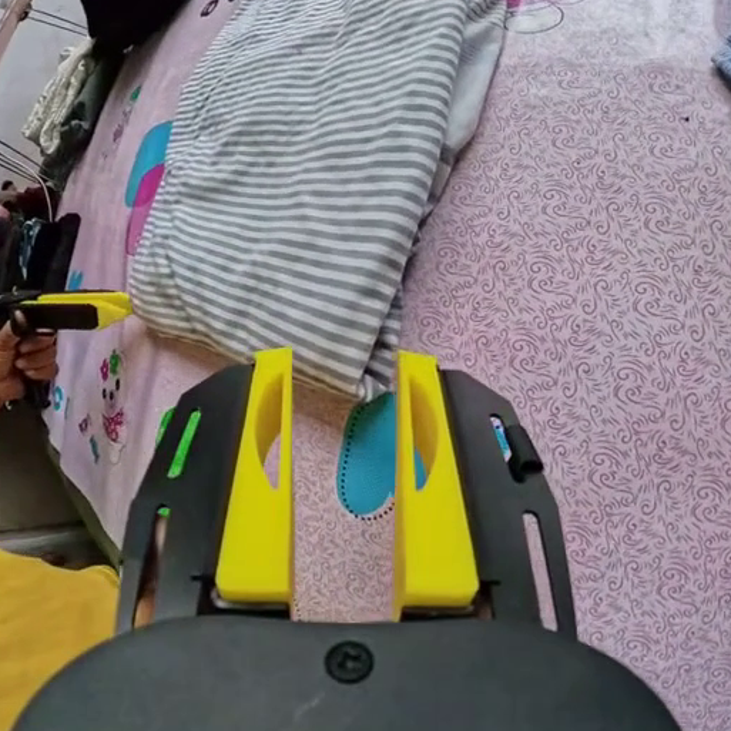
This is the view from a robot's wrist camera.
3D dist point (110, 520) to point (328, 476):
432 mm.
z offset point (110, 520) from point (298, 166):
210 mm.
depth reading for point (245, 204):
298 mm.
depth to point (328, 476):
260 mm.
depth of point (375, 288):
230 mm.
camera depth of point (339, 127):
253 mm.
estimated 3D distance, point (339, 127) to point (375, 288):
128 mm.
